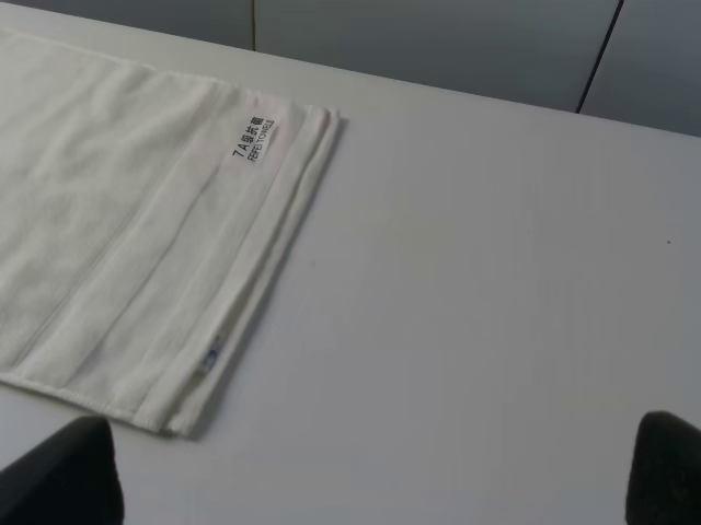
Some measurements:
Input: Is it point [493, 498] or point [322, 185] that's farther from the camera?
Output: It's point [322, 185].
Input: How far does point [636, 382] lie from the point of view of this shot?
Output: It's roughly 43.6 centimetres from the lens.
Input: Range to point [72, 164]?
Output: Close to 52.3 centimetres.
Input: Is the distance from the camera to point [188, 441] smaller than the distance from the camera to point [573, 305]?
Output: Yes.
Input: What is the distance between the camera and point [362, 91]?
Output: 63.0 centimetres from the camera.
